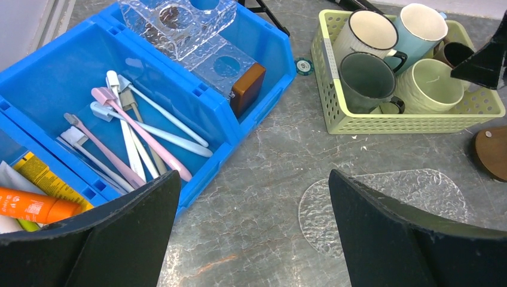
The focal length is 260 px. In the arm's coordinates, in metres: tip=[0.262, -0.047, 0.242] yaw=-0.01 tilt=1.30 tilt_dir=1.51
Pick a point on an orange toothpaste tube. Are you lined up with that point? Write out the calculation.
Orange toothpaste tube: at (45, 209)
Going straight down, the gripper lands at: (229, 224)
Error right in the image ≈ -0.202 m
Error up in the image ≈ 0.005 m
Image right, in the arm's axes = (cos(yaw), sin(yaw)) = (cos(-0.01), sin(-0.01)) = (1.000, -0.010)
Image up, in the arm's axes = (-sin(yaw), cos(yaw)) = (0.010, 1.000)
Move = error right × image right + error up × image up = -0.202 × (1.000, -0.010) + 0.005 × (0.010, 1.000) = (-0.202, 0.007) m
Target = tip + move = (0.262, -0.047) + (-0.202, 0.007) = (0.060, -0.040) m
Distance to move = √((-0.202)² + 0.007²) = 0.202 m
Lined up (within 0.02 m)? 0.202 ≥ 0.02, so no
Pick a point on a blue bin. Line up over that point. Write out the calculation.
Blue bin: at (250, 33)
Going straight down, the gripper lands at: (229, 224)
Error right in the image ≈ 0.016 m
Error up in the image ≈ 0.264 m
Image right, in the arm's axes = (cos(yaw), sin(yaw)) = (cos(-0.01), sin(-0.01)) = (1.000, -0.010)
Image up, in the arm's axes = (-sin(yaw), cos(yaw)) = (0.010, 1.000)
Move = error right × image right + error up × image up = 0.016 × (1.000, -0.010) + 0.264 × (0.010, 1.000) = (0.019, 0.264) m
Target = tip + move = (0.262, -0.047) + (0.019, 0.264) = (0.281, 0.217) m
Distance to move = √(0.019² + 0.264²) = 0.265 m
Already lined up (within 0.02 m)? 0.265 ≥ 0.02, so no
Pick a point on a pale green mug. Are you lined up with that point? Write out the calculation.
Pale green mug: at (431, 86)
Going straight down, the gripper lands at: (229, 224)
Error right in the image ≈ 0.342 m
Error up in the image ≈ 0.228 m
Image right, in the arm's axes = (cos(yaw), sin(yaw)) = (cos(-0.01), sin(-0.01)) = (1.000, -0.010)
Image up, in the arm's axes = (-sin(yaw), cos(yaw)) = (0.010, 1.000)
Move = error right × image right + error up × image up = 0.342 × (1.000, -0.010) + 0.228 × (0.010, 1.000) = (0.344, 0.225) m
Target = tip + move = (0.262, -0.047) + (0.344, 0.225) = (0.606, 0.178) m
Distance to move = √(0.344² + 0.225²) = 0.411 m
Lined up (within 0.02 m)? 0.411 ≥ 0.02, so no
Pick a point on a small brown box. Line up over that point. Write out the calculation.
Small brown box: at (247, 86)
Going straight down, the gripper lands at: (229, 224)
Error right in the image ≈ 0.013 m
Error up in the image ≈ 0.175 m
Image right, in the arm's axes = (cos(yaw), sin(yaw)) = (cos(-0.01), sin(-0.01)) = (1.000, -0.010)
Image up, in the arm's axes = (-sin(yaw), cos(yaw)) = (0.010, 1.000)
Move = error right × image right + error up × image up = 0.013 × (1.000, -0.010) + 0.175 × (0.010, 1.000) = (0.015, 0.175) m
Target = tip + move = (0.262, -0.047) + (0.015, 0.175) = (0.277, 0.128) m
Distance to move = √(0.015² + 0.175²) = 0.176 m
Already lined up (within 0.02 m)? 0.176 ≥ 0.02, so no
